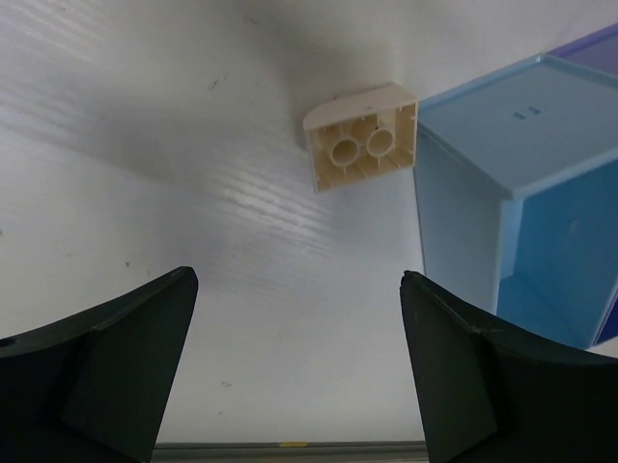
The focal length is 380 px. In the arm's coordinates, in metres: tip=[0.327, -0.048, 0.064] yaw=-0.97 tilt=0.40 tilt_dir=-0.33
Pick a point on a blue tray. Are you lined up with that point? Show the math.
Blue tray: at (521, 126)
Spot straight below the gripper: (265, 211)
Offset right in the image ≈ 0.093 m
Offset up in the image ≈ 0.050 m
Image right, in the arm's axes = (cos(yaw), sin(yaw)) = (cos(-0.97), sin(-0.97)) = (0.565, -0.825)
Image up, in the arm's axes = (-sin(yaw), cos(yaw)) = (0.825, 0.565)
Move = offset right × image right + offset up × image up = 0.093 × (0.565, -0.825) + 0.050 × (0.825, 0.565) = (0.094, -0.048) m
New position = tip + move = (0.327, -0.048) + (0.094, -0.048) = (0.421, -0.096) m
Distance to move = √(0.094² + (-0.048)²) = 0.106 m
Lined up (within 0.02 m)? 0.106 ≥ 0.02, so no
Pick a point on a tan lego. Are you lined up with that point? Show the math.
Tan lego: at (362, 140)
Spot straight below the gripper: (265, 211)
Offset right in the image ≈ 0.038 m
Offset up in the image ≈ 0.042 m
Image right, in the arm's axes = (cos(yaw), sin(yaw)) = (cos(-0.97), sin(-0.97)) = (0.565, -0.825)
Image up, in the arm's axes = (-sin(yaw), cos(yaw)) = (0.825, 0.565)
Move = offset right × image right + offset up × image up = 0.038 × (0.565, -0.825) + 0.042 × (0.825, 0.565) = (0.056, -0.008) m
New position = tip + move = (0.327, -0.048) + (0.056, -0.008) = (0.383, -0.056) m
Distance to move = √(0.056² + (-0.008)²) = 0.057 m
Lined up (within 0.02 m)? 0.057 ≥ 0.02, so no
